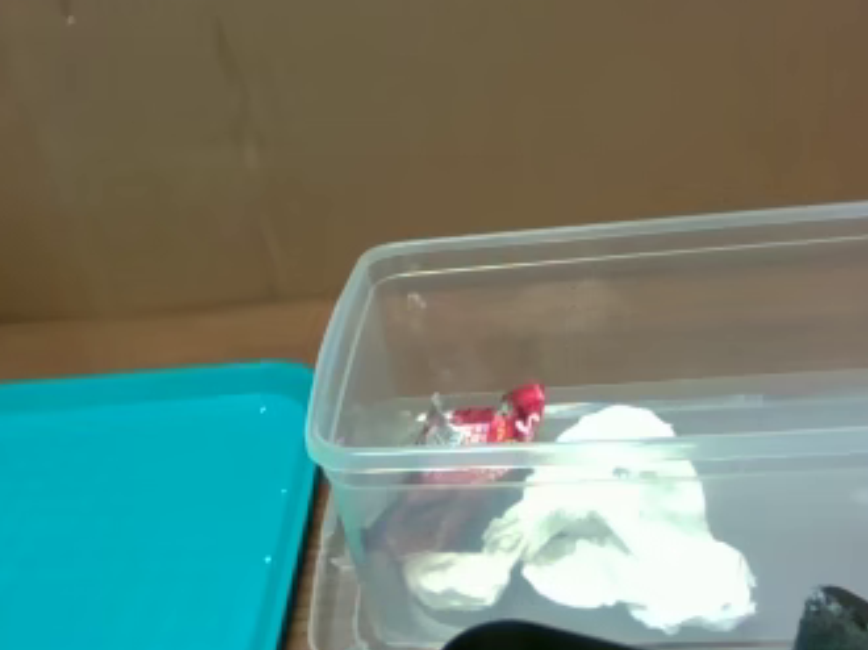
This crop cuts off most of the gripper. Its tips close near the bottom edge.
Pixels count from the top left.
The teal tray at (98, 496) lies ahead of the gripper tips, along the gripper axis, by 11.6 in.
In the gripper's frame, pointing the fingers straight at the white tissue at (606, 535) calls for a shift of 3.4 in right and 5.7 in down.
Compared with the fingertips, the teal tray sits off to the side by 5.9 in left.
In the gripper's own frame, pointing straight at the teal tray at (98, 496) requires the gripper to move down.
